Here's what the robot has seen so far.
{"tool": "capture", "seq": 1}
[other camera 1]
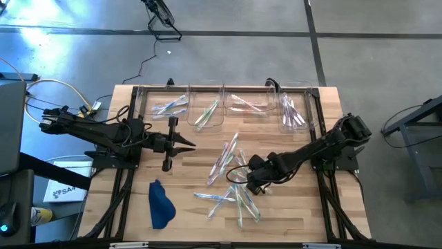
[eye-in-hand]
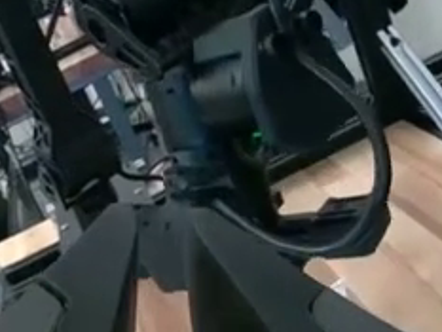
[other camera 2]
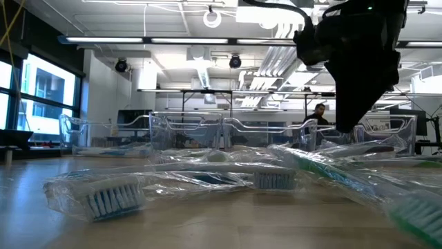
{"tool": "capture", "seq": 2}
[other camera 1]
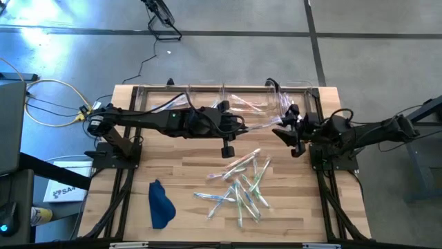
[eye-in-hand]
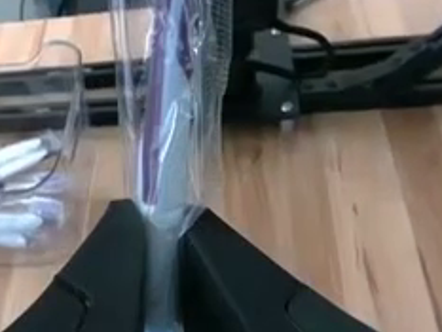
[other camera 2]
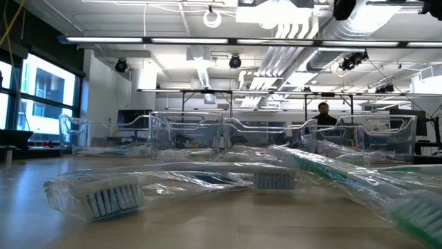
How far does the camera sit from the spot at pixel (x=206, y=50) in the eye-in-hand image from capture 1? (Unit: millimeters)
Its depth is about 346 millimetres.
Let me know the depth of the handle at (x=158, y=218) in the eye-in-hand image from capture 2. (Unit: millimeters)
97 millimetres, roughly.
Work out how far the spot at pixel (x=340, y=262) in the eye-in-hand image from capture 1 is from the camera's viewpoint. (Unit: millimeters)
About 580 millimetres.
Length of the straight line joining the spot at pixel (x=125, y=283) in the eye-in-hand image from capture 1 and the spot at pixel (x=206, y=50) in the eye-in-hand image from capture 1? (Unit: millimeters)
Straight line: 277 millimetres.
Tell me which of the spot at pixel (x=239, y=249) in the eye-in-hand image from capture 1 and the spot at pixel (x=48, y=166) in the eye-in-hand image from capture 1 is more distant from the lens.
Probably the spot at pixel (x=48, y=166) in the eye-in-hand image from capture 1.
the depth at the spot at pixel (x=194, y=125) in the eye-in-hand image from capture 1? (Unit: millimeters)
About 378 millimetres from the camera.
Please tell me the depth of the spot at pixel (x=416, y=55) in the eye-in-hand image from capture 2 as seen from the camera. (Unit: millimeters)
About 535 millimetres from the camera.
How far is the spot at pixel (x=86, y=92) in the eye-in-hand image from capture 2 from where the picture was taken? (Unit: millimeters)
About 605 millimetres.
